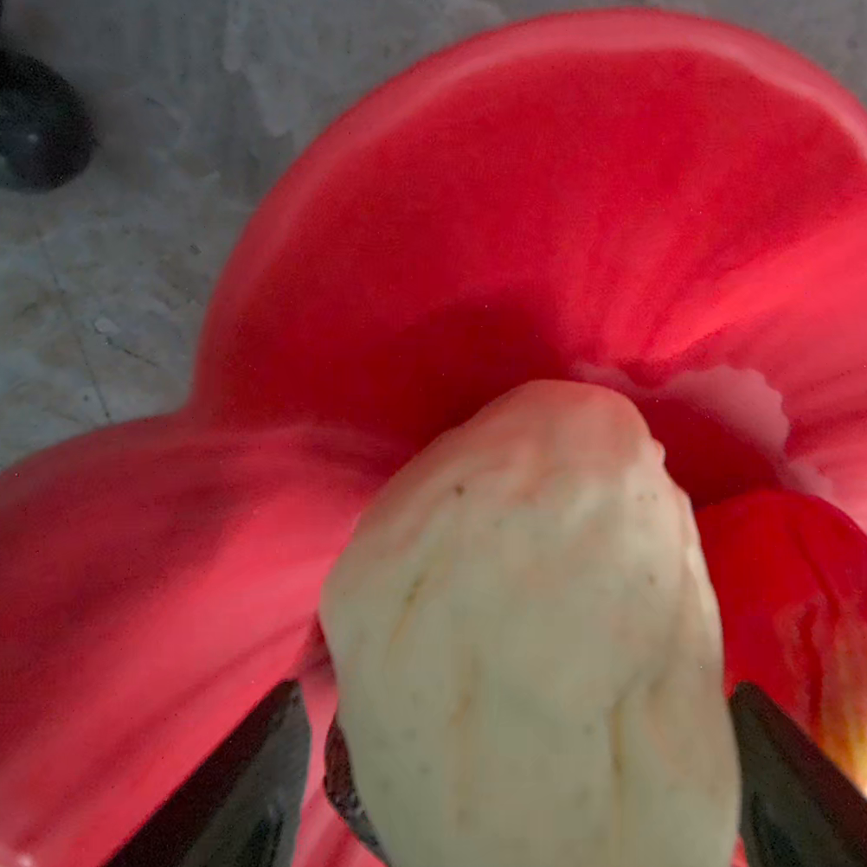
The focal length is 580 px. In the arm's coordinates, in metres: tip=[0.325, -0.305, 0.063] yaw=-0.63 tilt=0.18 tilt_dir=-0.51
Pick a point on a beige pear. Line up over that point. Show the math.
Beige pear: pixel (531, 606)
Going straight down, the gripper lands at: (478, 493)
Error right in the picture ~ 0.000 m
Error up in the picture ~ 0.027 m, after correcting for the viewing angle (in raw pixels, the point is below the landing spot)
Picture right, in the arm's axes = (cos(yaw), sin(yaw)) = (cos(-0.63), sin(-0.63)) = (0.808, -0.589)
Picture up, in the arm's axes = (-sin(yaw), cos(yaw)) = (0.589, 0.808)
Move = error right * picture right + error up * picture up = 0.000 * (0.808, -0.589) + 0.027 * (0.589, 0.808) = (0.016, 0.022) m
Target = tip + move = (0.325, -0.305) + (0.016, 0.022) = (0.341, -0.283) m
Distance to move = sqrt(0.016**2 + 0.022**2) = 0.027 m
Lined up to begin with (within 0.02 m)? 0.027 >= 0.02, so no
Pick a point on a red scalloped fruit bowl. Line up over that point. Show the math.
Red scalloped fruit bowl: pixel (594, 201)
Going straight down, the gripper lands at: (478, 493)
Error right in the picture ~ 0.014 m
Error up in the picture ~ 0.071 m
Picture right, in the arm's axes = (cos(yaw), sin(yaw)) = (cos(-0.63), sin(-0.63)) = (0.808, -0.589)
Picture up, in the arm's axes = (-sin(yaw), cos(yaw)) = (0.589, 0.808)
Move = error right * picture right + error up * picture up = 0.014 * (0.808, -0.589) + 0.071 * (0.589, 0.808) = (0.053, 0.049) m
Target = tip + move = (0.325, -0.305) + (0.053, 0.049) = (0.378, -0.256) m
Distance to move = sqrt(0.053**2 + 0.049**2) = 0.072 m
Lined up to begin with (within 0.02 m)? 0.072 >= 0.02, so no
